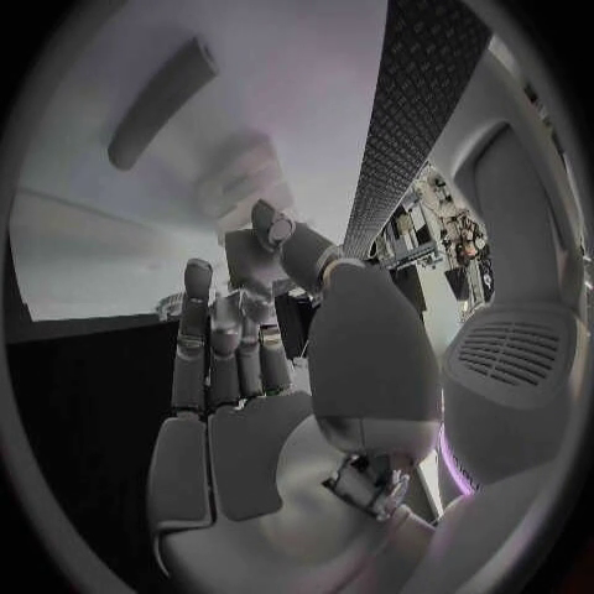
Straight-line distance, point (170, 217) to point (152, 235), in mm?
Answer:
27 mm or so.
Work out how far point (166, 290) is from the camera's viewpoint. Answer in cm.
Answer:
That's 21 cm.
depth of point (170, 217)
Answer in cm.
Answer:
Maybe 10 cm.
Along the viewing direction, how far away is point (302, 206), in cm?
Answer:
16 cm or so.
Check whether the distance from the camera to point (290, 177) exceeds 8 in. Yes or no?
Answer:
no
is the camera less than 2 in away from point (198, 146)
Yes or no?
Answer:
no
